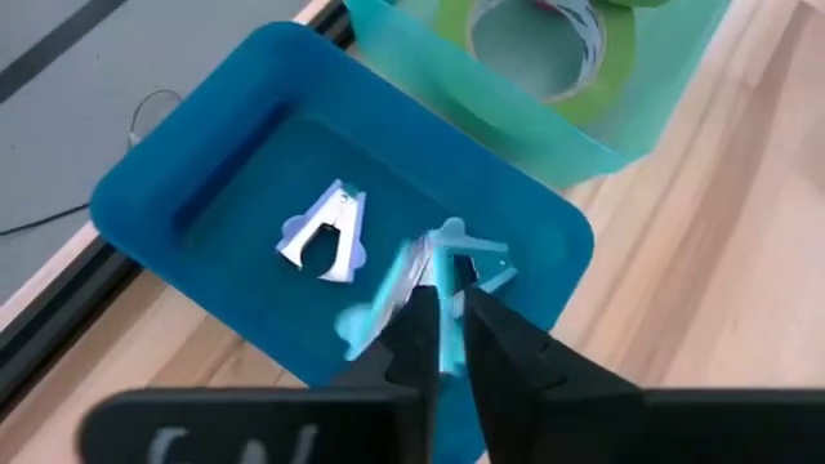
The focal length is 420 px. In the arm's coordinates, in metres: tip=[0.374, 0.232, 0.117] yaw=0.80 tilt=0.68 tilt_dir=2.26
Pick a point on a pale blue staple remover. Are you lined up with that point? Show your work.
Pale blue staple remover: at (438, 264)
Going straight down, the gripper lands at: (415, 344)
Gap right in the picture ≈ 0.002 m
Gap up in the picture ≈ 0.025 m
Picture right, in the arm's axes = (cos(yaw), sin(yaw)) = (cos(0.80), sin(0.80)) = (0.697, 0.717)
Picture up, in the arm's axes = (-sin(yaw), cos(yaw)) = (-0.717, 0.697)
Move = gap right × picture right + gap up × picture up = 0.002 × (0.697, 0.717) + 0.025 × (-0.717, 0.697) = (-0.017, 0.019) m
Goal = tip + move = (0.374, 0.232) + (-0.017, 0.019) = (0.357, 0.251) m
Distance to move = √((-0.017)² + 0.019²) = 0.025 m
Lined up (within 0.02 m)? 0.025 ≥ 0.02, so no
